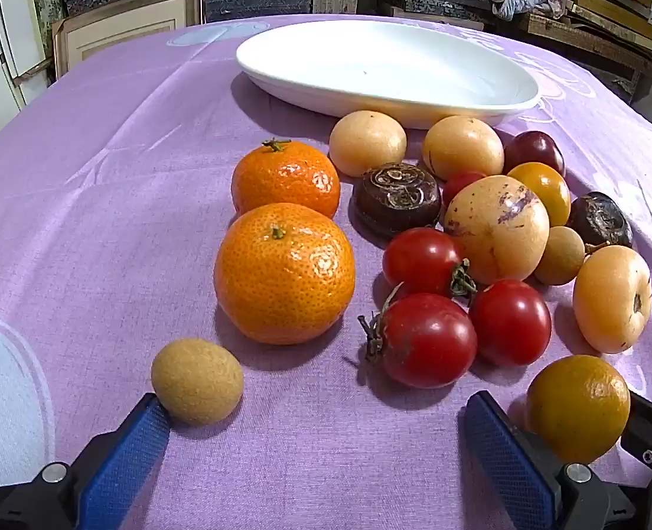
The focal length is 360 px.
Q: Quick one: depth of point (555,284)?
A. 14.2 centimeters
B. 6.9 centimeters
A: A.
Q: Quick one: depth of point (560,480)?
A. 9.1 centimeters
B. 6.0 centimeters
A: B.
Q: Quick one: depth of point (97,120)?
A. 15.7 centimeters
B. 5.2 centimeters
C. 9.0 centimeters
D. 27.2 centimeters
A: D.
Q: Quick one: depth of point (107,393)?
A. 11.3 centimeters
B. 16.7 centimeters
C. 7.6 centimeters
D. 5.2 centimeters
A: A.
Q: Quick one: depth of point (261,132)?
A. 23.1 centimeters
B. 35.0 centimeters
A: A.
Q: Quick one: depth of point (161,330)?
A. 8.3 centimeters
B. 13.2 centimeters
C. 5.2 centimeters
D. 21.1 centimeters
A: B.
